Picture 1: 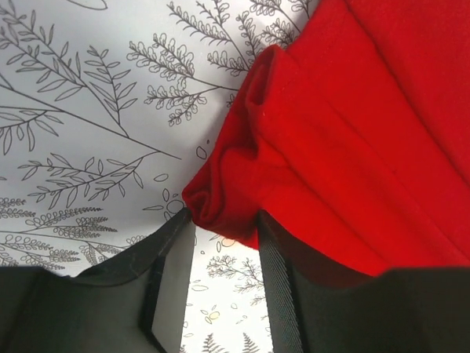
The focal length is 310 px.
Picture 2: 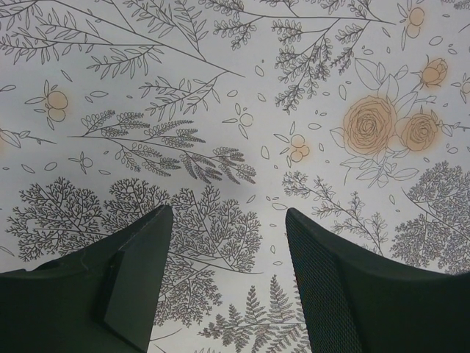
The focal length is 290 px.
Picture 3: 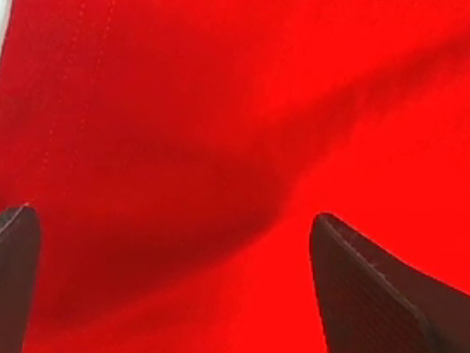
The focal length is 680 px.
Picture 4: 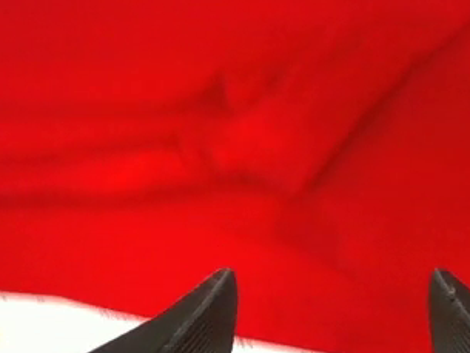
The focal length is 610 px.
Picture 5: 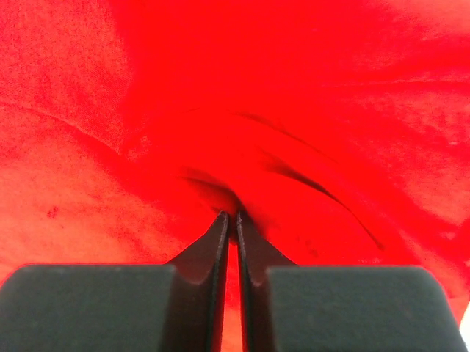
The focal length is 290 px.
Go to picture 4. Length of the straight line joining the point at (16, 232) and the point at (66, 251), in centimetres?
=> Roughly 3.3 centimeters
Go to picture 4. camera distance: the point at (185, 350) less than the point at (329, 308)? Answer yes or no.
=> Yes
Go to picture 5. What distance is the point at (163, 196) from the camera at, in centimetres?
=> Roughly 16.0 centimeters
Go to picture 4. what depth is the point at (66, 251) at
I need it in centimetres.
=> Roughly 35.1 centimeters
